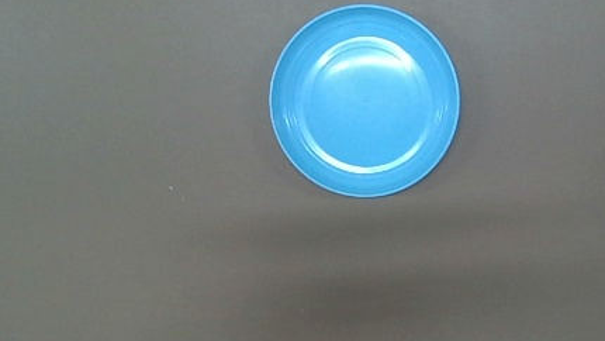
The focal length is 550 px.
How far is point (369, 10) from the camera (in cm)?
55.3
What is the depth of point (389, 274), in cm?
61.6
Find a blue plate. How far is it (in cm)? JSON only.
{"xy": [363, 102], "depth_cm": 57.9}
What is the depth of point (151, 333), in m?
0.63
